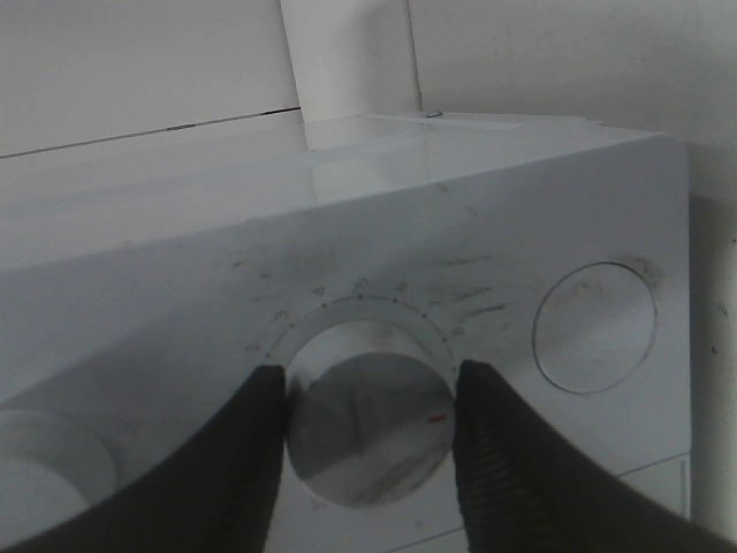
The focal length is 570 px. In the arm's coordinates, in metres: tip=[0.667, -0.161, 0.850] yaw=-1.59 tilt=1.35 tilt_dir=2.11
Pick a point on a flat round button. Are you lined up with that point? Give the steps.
Flat round button: at (593, 328)
Going straight down, the gripper lands at: (368, 404)
Gap right in the image: about -0.011 m (measured in the arm's xy plane; from this camera angle, the point appears right of the landing spot)
Gap up in the image: about -0.013 m (measured in the arm's xy plane; from this camera angle, the point appears above the landing spot)
Image right, in the arm's axes = (cos(yaw), sin(yaw)) = (cos(-1.59), sin(-1.59)) = (-0.019, -1.000)
Image up, in the arm's axes = (-sin(yaw), cos(yaw)) = (1.000, -0.019)
Move = gap right * image right + gap up * image up = -0.011 * (-0.019, -1.000) + (-0.013) * (1.000, -0.019) = (-0.013, 0.011) m
New position = tip + move = (0.667, -0.161) + (-0.013, 0.011) = (0.654, -0.150) m
Distance to move = sqrt((-0.013)^2 + 0.011^2) = 0.017 m
Lined up (within 0.02 m)? 0.017 < 0.02, so yes
